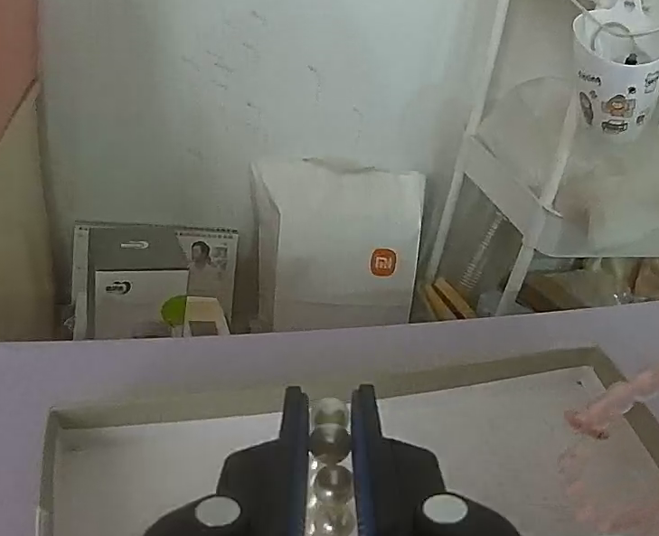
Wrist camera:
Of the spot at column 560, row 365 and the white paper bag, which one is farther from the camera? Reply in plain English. Of the pair the white paper bag and the spot at column 560, row 365, the one farther out is the white paper bag.
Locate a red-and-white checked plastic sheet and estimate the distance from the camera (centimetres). No red-and-white checked plastic sheet in view, so I can't say.
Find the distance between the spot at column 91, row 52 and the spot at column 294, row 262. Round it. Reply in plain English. Between the spot at column 91, row 52 and the spot at column 294, row 262, the distance is 40 cm.
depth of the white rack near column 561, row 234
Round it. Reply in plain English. Seen from the camera, the white rack near column 561, row 234 lies at a depth of 59 cm.
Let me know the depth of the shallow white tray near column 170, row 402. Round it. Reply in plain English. The scene depth at the shallow white tray near column 170, row 402 is 24 cm.
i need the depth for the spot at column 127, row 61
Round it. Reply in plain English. From the lens, the spot at column 127, row 61 is about 64 cm away.
